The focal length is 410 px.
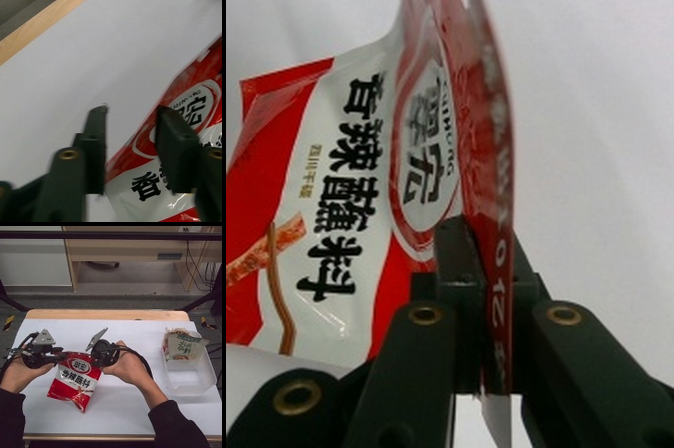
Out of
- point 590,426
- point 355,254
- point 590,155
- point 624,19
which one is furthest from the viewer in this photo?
point 624,19

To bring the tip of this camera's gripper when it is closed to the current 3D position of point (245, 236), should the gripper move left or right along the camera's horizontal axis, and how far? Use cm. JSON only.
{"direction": "left", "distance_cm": 11.3}

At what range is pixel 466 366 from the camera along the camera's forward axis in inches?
3.30

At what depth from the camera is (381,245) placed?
21.0 centimetres

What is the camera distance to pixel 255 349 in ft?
0.662

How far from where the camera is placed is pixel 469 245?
9.7cm

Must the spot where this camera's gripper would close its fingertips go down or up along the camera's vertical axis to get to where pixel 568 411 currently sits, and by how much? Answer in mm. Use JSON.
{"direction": "down", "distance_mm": 20}

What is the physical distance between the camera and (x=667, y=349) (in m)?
0.225

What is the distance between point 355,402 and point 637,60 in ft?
0.980

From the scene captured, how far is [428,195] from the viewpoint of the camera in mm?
155

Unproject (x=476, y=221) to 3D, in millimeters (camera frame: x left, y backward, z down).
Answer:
(-6, -94, -1)

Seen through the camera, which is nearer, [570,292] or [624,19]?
[570,292]

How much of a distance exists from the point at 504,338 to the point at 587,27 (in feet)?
0.915

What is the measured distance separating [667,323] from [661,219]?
6.2 centimetres

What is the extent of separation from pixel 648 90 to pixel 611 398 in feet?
0.899

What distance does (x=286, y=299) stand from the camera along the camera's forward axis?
20.2cm

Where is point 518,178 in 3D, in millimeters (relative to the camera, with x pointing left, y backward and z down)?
(-41, -246, -28)

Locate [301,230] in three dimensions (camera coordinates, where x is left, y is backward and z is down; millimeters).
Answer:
(79, -211, 3)

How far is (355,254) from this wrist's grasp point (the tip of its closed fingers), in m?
0.110

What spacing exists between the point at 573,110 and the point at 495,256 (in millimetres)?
211

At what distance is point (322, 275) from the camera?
0.207 metres

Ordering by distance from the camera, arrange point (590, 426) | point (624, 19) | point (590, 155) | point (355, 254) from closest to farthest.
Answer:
point (590, 426) → point (355, 254) → point (590, 155) → point (624, 19)

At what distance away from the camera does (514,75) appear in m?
0.269

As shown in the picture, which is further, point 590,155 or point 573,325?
point 590,155

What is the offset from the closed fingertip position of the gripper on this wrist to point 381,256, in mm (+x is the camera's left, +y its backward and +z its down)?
(40, -96, 10)

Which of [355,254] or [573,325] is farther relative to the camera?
[355,254]

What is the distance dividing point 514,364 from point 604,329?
20mm
